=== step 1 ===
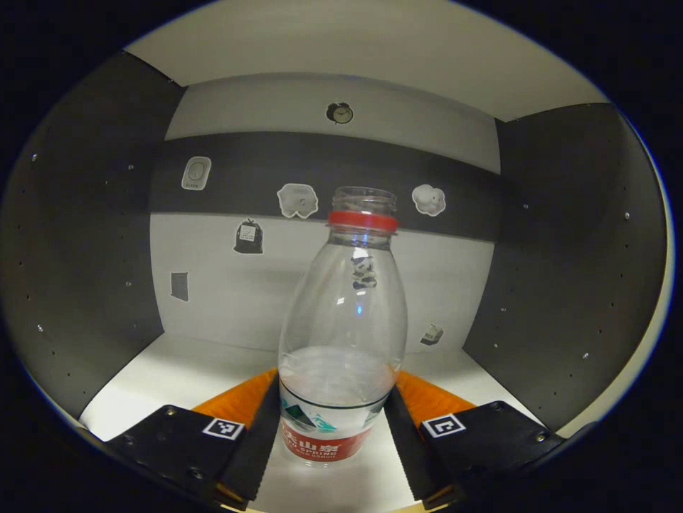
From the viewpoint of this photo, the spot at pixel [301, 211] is 0.25 meters away.
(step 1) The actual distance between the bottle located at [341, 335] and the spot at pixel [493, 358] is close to 0.30 meters.
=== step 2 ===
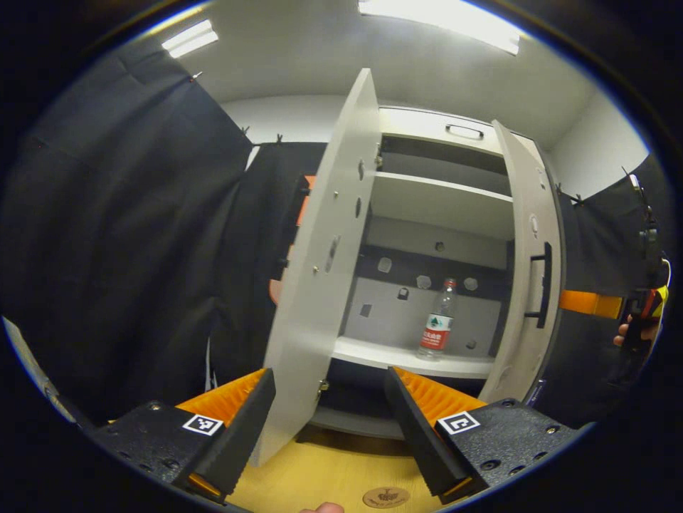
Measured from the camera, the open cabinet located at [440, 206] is 0.56 meters away.
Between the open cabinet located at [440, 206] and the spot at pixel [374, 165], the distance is 0.23 meters.
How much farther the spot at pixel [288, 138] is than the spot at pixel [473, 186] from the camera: 0.61 meters.
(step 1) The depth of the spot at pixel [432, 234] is 0.27 meters.
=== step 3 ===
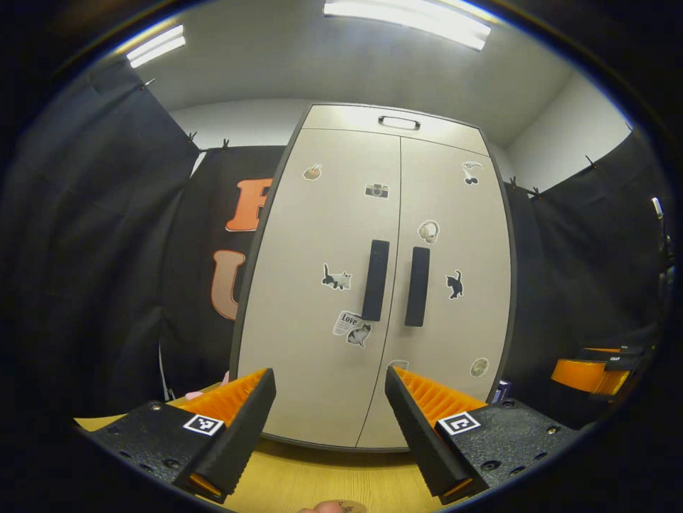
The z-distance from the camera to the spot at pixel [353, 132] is 0.49 meters.
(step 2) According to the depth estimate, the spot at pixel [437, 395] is 0.10 meters from the camera.
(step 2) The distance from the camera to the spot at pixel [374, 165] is 0.46 meters.
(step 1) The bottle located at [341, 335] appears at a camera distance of 0.08 meters.
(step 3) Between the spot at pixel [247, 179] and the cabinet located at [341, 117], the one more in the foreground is the cabinet located at [341, 117].
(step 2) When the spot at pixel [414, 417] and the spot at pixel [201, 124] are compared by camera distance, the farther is the spot at pixel [201, 124].
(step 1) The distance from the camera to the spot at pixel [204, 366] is 0.22 meters.
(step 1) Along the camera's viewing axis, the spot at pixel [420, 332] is 0.30 meters out.
